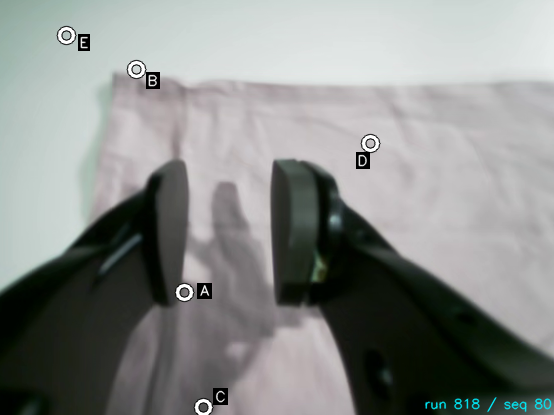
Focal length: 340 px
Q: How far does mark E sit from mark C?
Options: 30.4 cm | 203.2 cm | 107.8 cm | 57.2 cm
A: 30.4 cm
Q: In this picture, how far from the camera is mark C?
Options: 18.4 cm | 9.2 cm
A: 18.4 cm
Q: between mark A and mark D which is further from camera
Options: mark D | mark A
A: mark D
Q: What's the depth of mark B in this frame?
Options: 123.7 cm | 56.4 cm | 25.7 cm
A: 25.7 cm
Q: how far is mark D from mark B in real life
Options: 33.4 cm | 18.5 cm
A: 18.5 cm
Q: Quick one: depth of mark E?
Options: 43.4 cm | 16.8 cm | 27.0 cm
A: 27.0 cm
